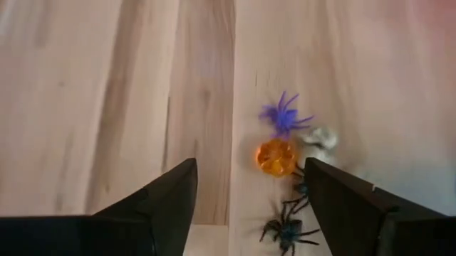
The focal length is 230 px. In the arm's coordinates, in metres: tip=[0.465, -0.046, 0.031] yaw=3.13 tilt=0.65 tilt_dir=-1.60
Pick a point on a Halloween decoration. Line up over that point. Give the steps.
Halloween decoration: pixel (288, 156)
Going straight down, the gripper lands at: (248, 174)
Error right in the image: about 0.025 m
Error up in the image: about 0.011 m
Image right, in the arm's axes = (cos(yaw), sin(yaw)) = (cos(3.13), sin(3.13)) = (-1.000, 0.012)
Image up, in the arm's axes = (-sin(yaw), cos(yaw)) = (-0.012, -1.000)
Move = error right * image right + error up * image up = 0.025 * (-1.000, 0.012) + 0.011 * (-0.012, -1.000) = (-0.025, -0.011) m
Target = tip + move = (0.465, -0.046) + (-0.025, -0.011) = (0.440, -0.057) m
Distance to move = sqrt((-0.025)^2 + (-0.011)^2) = 0.027 m
Lined up before moving (within 0.02 m)? 0.027 >= 0.02, so no
